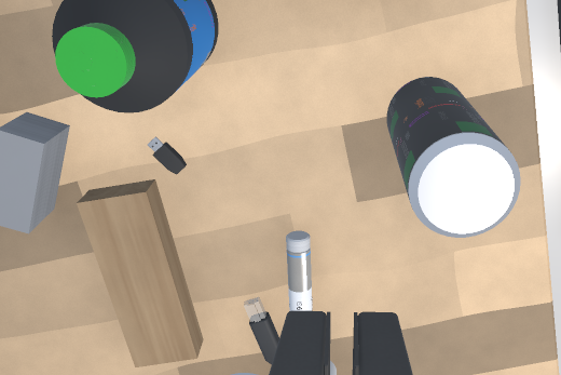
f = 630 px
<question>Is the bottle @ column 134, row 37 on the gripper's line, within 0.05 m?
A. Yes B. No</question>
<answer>B</answer>
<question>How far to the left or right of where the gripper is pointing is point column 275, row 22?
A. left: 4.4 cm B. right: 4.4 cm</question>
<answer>A</answer>
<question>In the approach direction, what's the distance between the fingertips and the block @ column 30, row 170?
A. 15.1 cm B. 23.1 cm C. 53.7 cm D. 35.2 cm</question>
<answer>B</answer>
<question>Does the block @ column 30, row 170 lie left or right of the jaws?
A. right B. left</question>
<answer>B</answer>
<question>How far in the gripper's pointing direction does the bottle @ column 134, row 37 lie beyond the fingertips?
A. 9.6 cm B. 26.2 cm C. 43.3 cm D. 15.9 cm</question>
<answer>D</answer>
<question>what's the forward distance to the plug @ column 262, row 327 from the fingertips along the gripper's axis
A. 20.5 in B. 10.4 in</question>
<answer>B</answer>
